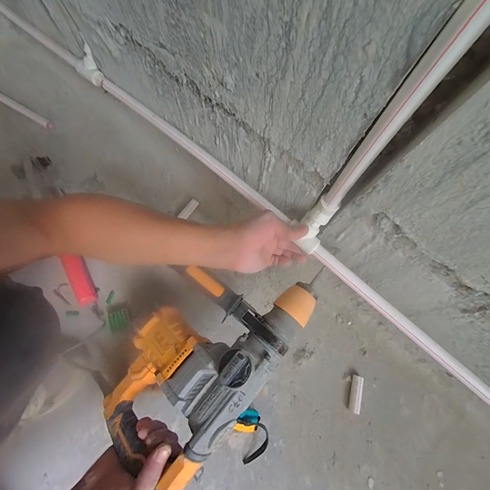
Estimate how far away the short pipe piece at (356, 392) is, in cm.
50.2
